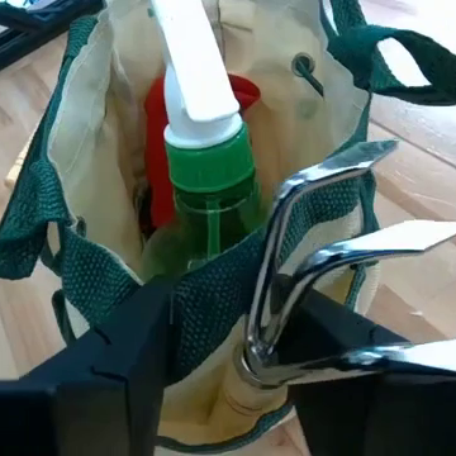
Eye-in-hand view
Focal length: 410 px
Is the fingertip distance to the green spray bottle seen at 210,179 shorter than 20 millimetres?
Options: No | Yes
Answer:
No
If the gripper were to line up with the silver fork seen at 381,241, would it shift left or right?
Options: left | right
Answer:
right
